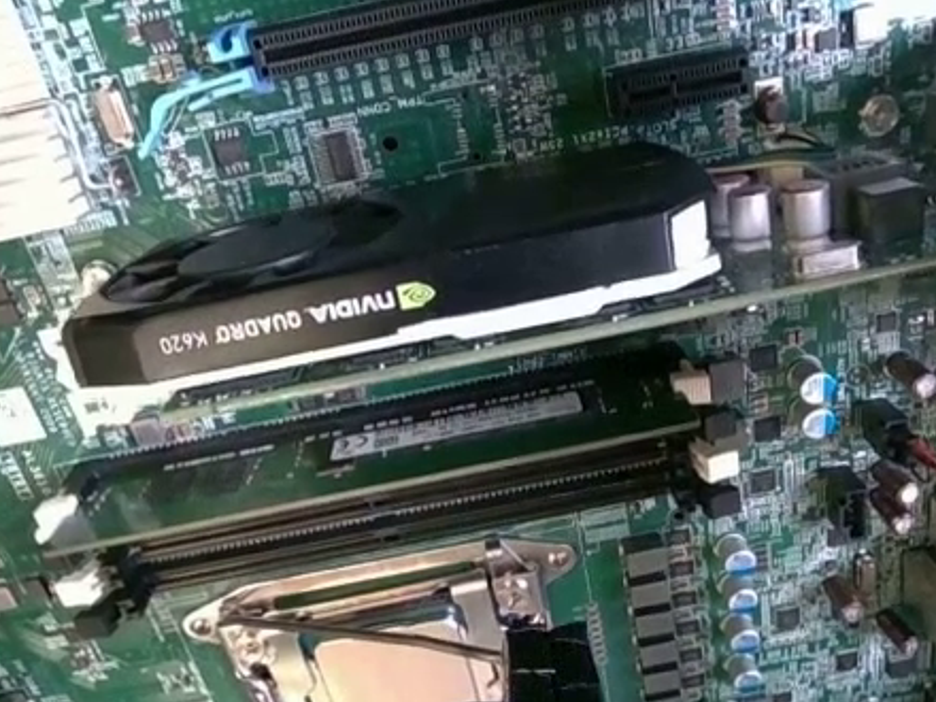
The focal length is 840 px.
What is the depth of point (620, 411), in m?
0.171
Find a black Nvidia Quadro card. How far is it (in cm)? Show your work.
Location: (528, 245)
Edge pixels: (63, 327), (704, 214)
Apparent size = √((704 - 63)² + (327 - 214)²) = 651 px
Actual size ≈ 8.7 cm
Depth = focal length × actual size / apparent size = 840 × 8.7 / 651 = 11.2 cm
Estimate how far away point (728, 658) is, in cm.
23.4
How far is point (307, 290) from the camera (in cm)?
10.8
